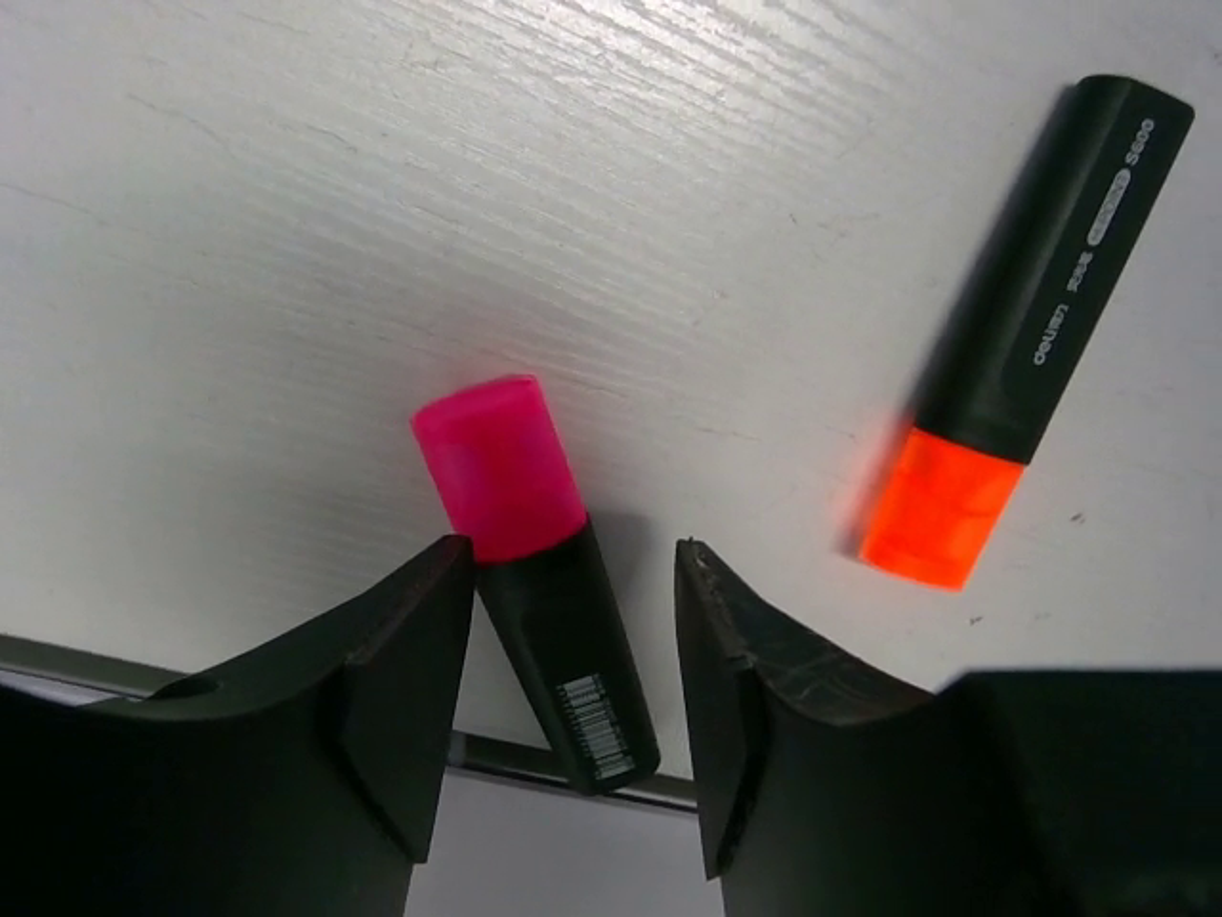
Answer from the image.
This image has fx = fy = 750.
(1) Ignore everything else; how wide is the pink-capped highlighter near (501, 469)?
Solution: 27 millimetres
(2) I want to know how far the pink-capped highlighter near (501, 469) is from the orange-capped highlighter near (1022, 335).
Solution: 107 millimetres
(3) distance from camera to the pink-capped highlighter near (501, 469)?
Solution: 144 millimetres
